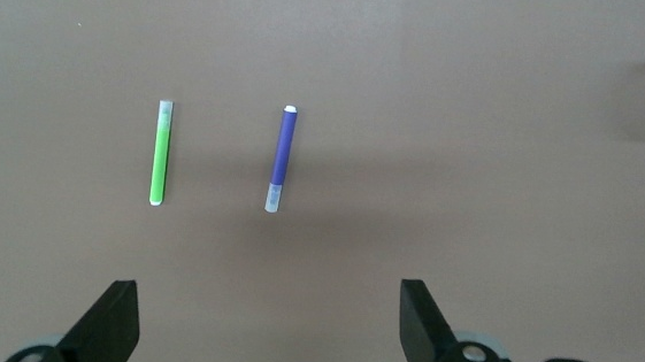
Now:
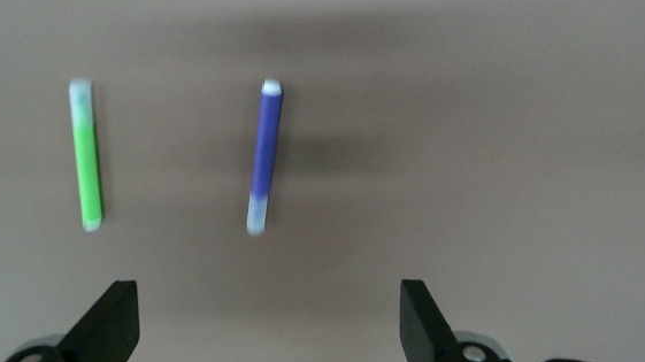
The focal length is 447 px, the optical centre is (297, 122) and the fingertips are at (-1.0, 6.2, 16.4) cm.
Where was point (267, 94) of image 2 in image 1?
[287, 111]
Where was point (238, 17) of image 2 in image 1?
[274, 66]
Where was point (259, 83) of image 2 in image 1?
[283, 108]
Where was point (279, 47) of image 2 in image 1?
[298, 86]
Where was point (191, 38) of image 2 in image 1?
[242, 77]
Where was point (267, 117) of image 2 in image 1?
[286, 127]
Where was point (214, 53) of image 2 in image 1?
[256, 88]
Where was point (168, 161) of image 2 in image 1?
[217, 159]
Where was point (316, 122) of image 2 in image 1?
[319, 139]
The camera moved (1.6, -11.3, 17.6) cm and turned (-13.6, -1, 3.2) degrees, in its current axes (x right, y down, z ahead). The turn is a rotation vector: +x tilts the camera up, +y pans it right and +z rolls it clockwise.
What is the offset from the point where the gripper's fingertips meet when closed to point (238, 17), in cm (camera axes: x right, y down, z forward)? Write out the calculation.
In image 1: (274, 66)
Lens distortion: small
Without the rotation = (274, 66) rotated by (13.6, 1, -3.2) degrees = (274, -46)
Parallax in y = -46 - 17 = -63 px
Pixels from centre = -46 - 122 = -168 px
Depth = (focal length * move down - pixels from centre * move ahead) / parallax = (447 * (-11.3) - (-168) * 17.6) / (-63) = (-5051.1 - (-2956.8)) / (-63) = -2094.3 / (-63) = 33.2 cm
Right of the camera = (x - centre x) * depth / focal length = (238 - 297) * 33.2 / 447 = -4.4 cm
Down from the camera = (y - centre y) * depth / focal length = (17 - 122) * 33.2 / 447 = -7.8 cm
Offset = (right, down, depth) - fingertips = (-4.4, -7.8, 33.2) - (-1.0, 6.2, 16.4) = (-3.4, -14.0, 16.8) cm
Between the fingers? no
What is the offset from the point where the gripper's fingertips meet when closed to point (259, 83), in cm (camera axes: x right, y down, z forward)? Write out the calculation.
In image 1: (283, 108)
Lens distortion: small
Without the rotation = (283, 108) rotated by (13.6, 1, -3.2) degrees = (287, 0)
Parallax in y = 0 - 83 = -83 px
Pixels from centre = 0 - 122 = -122 px
Depth = (focal length * move down - pixels from centre * move ahead) / parallax = (447 * (-11.3) - (-122) * 17.6) / (-83) = (-5051.1 - (-2147.2)) / (-83) = -2903.9 / (-83) = 35.0 cm
Right of the camera = (x - centre x) * depth / focal length = (259 - 297) * 35.0 / 447 = -3.0 cm
Down from the camera = (y - centre y) * depth / focal length = (83 - 122) * 35.0 / 447 = -3.1 cm
Offset = (right, down, depth) - fingertips = (-3.0, -3.1, 35.0) - (-1.0, 6.2, 16.4) = (-2.0, -9.3, 18.6) cm
Between the fingers? no
